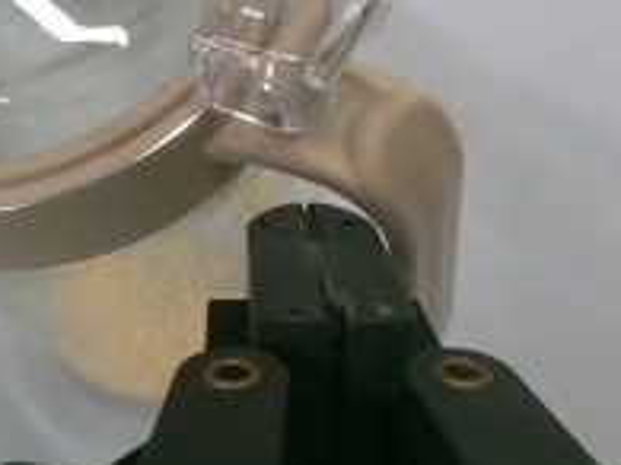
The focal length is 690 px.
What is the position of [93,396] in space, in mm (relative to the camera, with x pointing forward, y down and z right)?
(169, 41, -54)

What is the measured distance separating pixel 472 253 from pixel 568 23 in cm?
8.1

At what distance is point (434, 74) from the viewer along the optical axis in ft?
0.673

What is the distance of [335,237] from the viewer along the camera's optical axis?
9.6cm

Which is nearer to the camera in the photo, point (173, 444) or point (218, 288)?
point (173, 444)

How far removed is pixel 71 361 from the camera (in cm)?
17.4

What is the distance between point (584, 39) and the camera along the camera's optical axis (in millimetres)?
205

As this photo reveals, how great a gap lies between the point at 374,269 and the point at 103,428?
10.5 cm

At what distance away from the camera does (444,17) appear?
21.6cm

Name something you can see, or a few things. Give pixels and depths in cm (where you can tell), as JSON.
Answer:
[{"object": "beige handle", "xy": [412, 167], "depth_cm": 8.1}, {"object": "jar", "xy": [7, 100]}]

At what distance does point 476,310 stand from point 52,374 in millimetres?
107

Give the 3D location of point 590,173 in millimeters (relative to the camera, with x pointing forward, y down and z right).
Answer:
(184, -15, 71)

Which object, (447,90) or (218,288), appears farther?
(447,90)

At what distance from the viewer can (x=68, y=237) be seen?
9.7 cm

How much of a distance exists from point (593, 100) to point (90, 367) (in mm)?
152

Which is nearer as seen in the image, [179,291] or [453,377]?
[453,377]

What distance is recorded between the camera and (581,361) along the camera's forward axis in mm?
161

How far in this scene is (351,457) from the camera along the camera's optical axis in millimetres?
79
